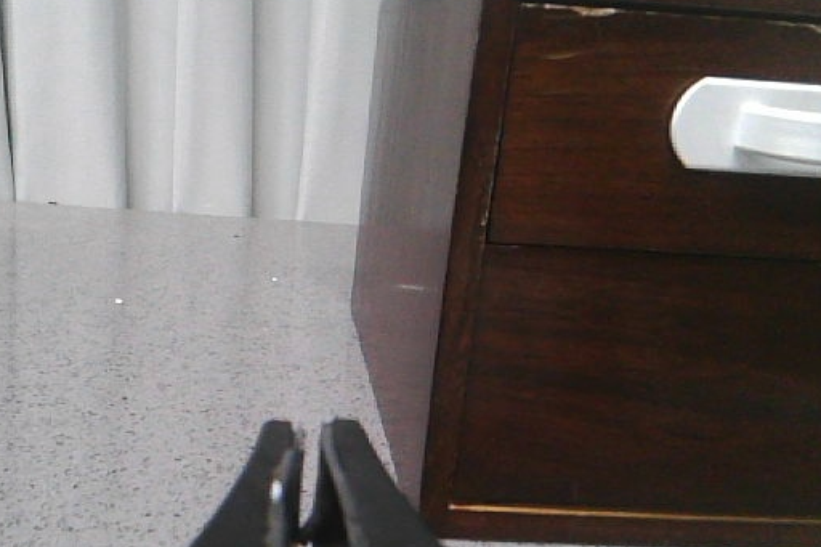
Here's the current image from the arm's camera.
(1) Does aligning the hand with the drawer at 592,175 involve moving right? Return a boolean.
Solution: true
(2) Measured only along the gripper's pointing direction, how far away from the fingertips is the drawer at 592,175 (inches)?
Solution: Estimated 6.3in.
